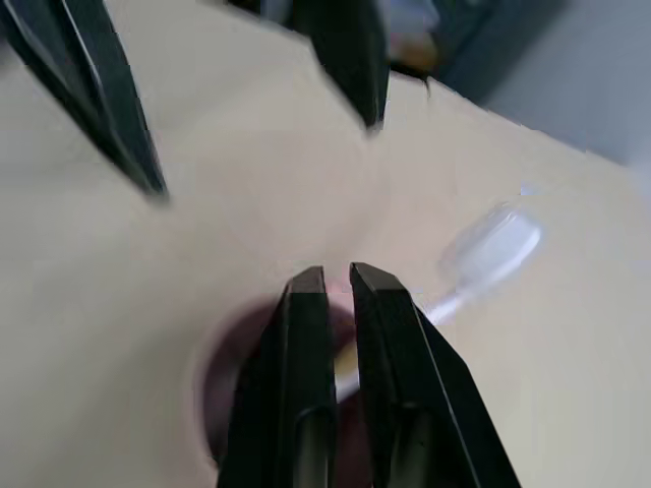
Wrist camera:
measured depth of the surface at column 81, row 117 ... 0.082 metres
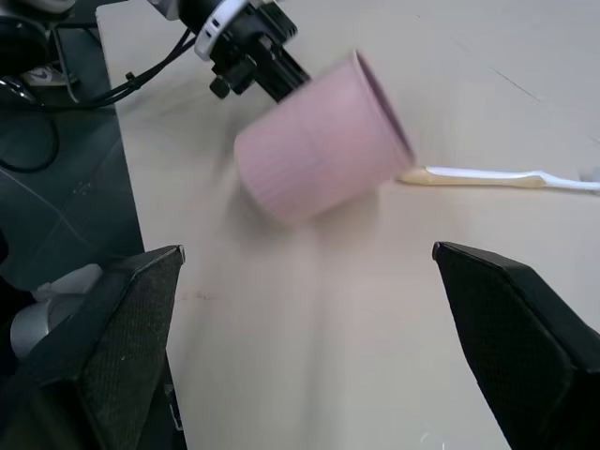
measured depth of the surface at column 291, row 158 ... 0.214 metres
